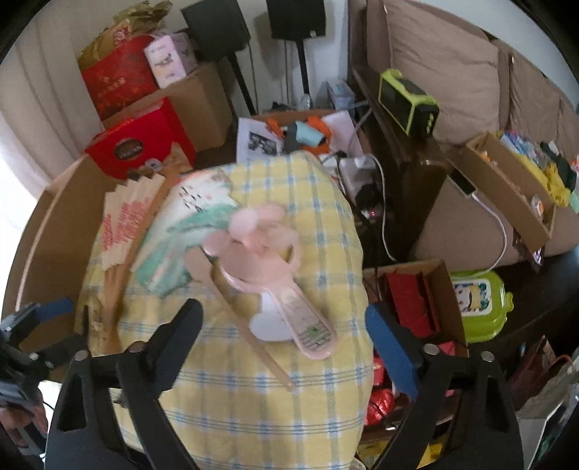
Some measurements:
How far back from the lens is pixel (135, 272)?
242 millimeters.
At what distance from the camera does the yellow checked tablecloth at (253, 397) appear?
I'd estimate 158 millimeters.
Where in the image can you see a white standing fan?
I can't spot any white standing fan.
